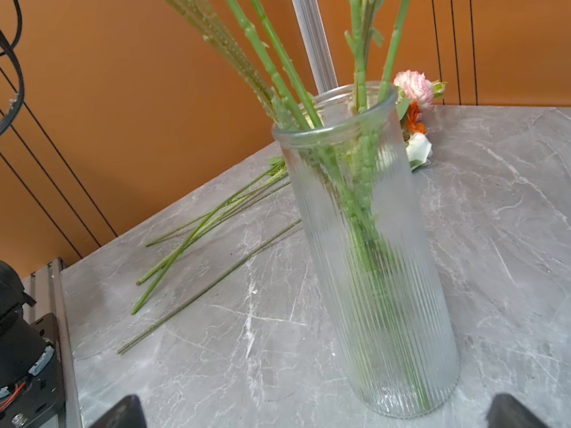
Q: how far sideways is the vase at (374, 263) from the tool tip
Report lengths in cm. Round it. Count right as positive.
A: 3
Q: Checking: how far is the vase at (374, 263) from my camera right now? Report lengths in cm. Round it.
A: 19
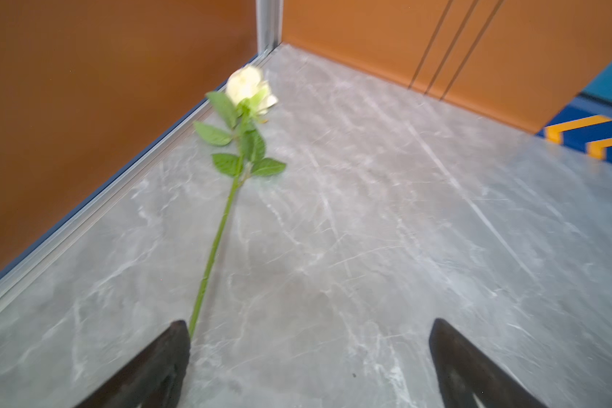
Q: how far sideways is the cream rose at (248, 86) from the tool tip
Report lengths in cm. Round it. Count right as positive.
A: -9
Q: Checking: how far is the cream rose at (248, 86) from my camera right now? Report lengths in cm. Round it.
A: 36
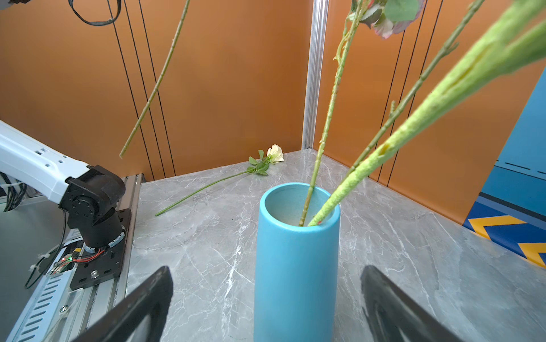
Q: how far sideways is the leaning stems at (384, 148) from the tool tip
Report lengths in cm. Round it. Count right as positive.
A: 6
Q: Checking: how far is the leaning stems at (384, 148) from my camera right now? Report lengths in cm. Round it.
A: 9
